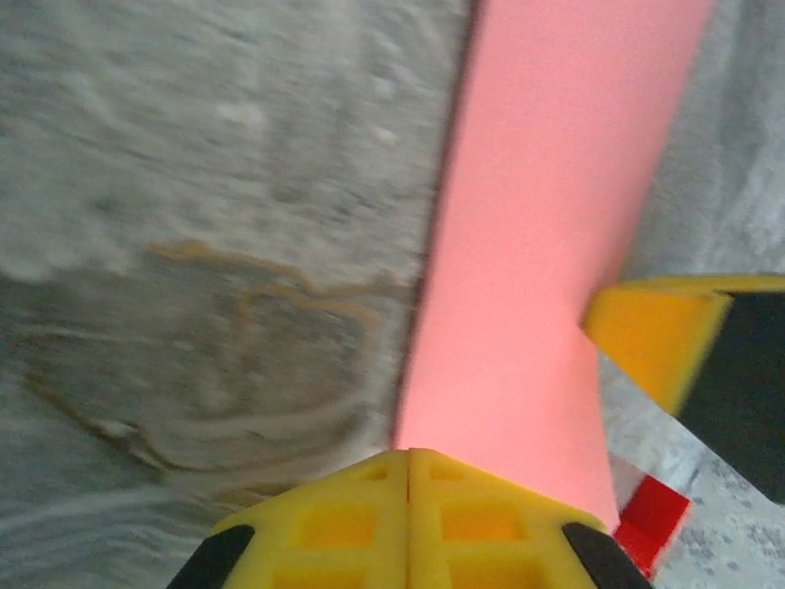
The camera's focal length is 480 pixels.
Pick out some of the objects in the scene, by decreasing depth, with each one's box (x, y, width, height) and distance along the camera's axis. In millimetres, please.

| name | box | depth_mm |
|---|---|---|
| yellow and black object | [584, 275, 201, 228] | 124 |
| pink foam strip | [396, 0, 314, 529] | 104 |

